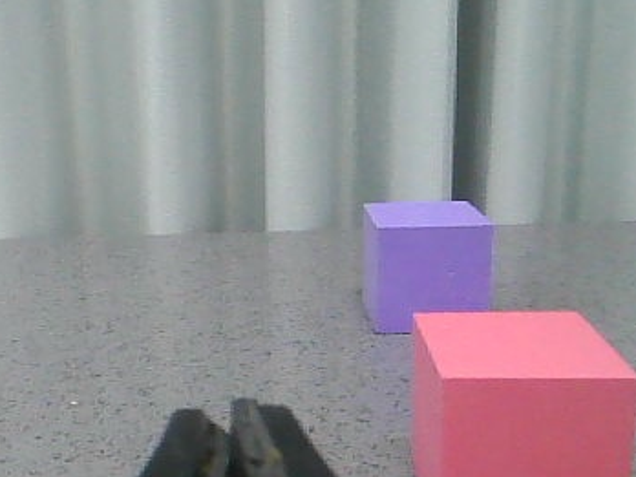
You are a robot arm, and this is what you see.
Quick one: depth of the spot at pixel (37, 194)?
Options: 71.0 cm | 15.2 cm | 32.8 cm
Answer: 71.0 cm
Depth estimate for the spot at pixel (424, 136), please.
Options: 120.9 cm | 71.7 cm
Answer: 71.7 cm
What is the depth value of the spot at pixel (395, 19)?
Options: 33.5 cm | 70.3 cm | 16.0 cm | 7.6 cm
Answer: 70.3 cm
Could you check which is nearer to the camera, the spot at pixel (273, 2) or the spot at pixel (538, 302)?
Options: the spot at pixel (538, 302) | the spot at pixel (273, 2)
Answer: the spot at pixel (538, 302)
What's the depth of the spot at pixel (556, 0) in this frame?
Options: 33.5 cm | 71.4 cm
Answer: 71.4 cm
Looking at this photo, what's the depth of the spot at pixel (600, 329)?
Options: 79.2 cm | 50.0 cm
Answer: 50.0 cm
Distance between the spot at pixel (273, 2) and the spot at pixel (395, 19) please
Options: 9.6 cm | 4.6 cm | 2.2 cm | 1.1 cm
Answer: 9.6 cm
